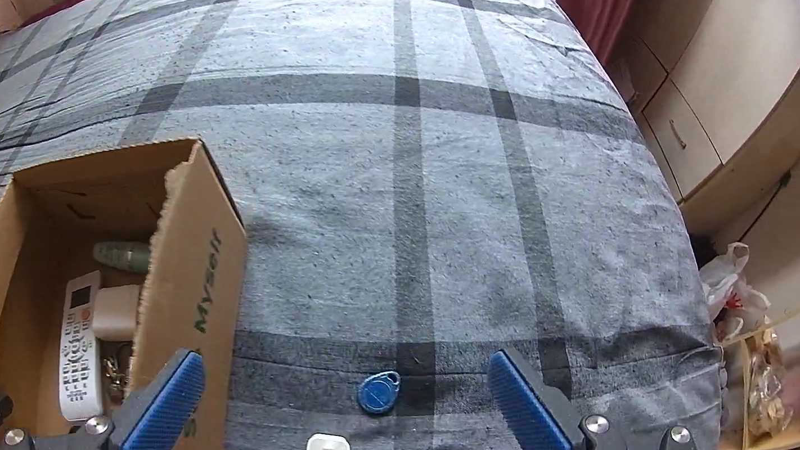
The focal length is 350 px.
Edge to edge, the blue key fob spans 2.9 cm.
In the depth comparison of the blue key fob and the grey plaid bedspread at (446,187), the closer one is the blue key fob.
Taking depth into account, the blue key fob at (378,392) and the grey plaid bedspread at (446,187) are 18.6 cm apart.
